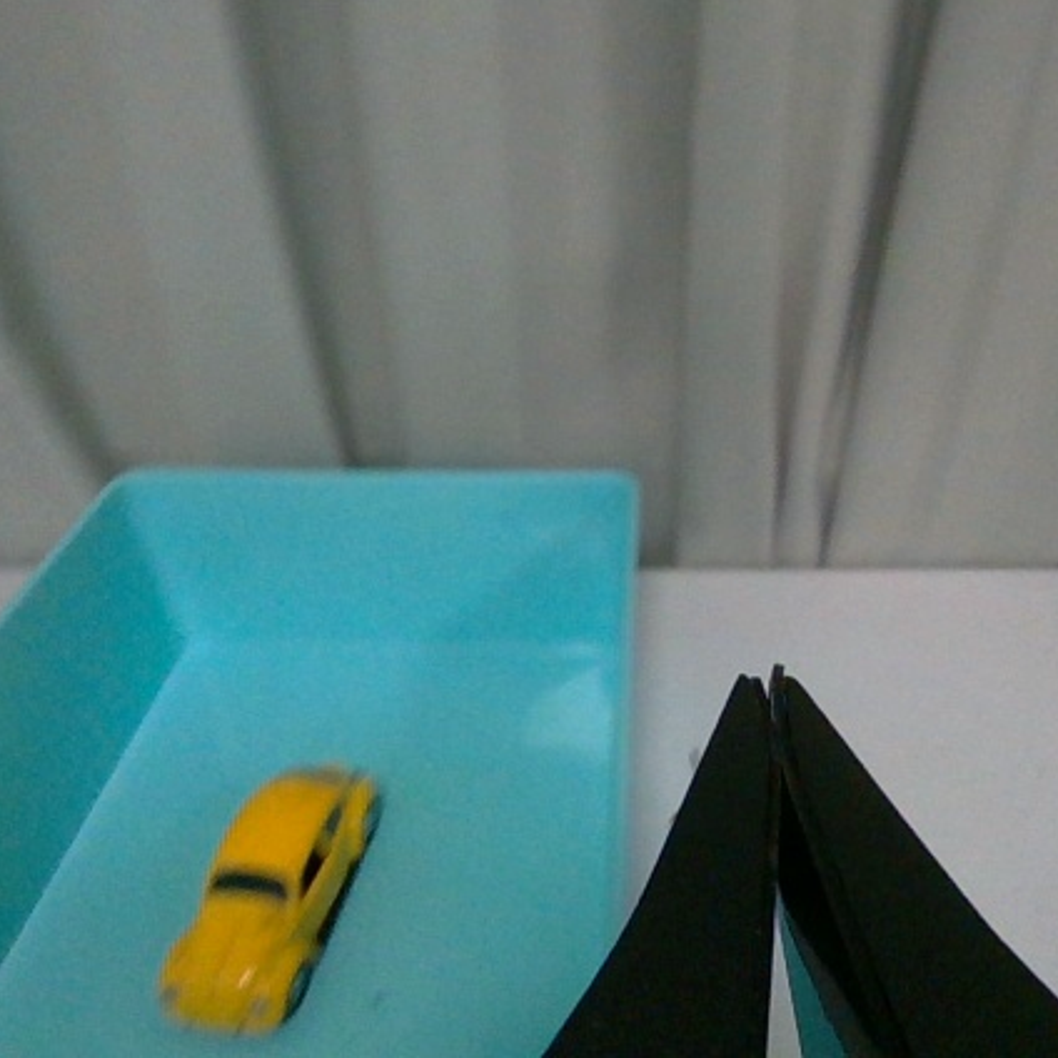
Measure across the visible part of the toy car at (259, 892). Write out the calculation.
Actual size ≈ 4.7 cm
Opposite edges: (211, 869), (328, 925)
Size in pixels = √((328 − 211)² + (925 − 869)²) = 130 px
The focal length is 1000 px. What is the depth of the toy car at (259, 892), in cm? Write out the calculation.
Distance = focal length × actual size ÷ size in pixels = 1000 × 4.7 ÷ 130 = 36.2 cm
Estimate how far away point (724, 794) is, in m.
0.079
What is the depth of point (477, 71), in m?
0.395
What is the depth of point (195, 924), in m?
0.344
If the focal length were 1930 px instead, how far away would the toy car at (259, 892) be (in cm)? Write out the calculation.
Distance = focal length × actual size ÷ size in pixels = 1930 × 4.7 ÷ 130 = 69.8 cm
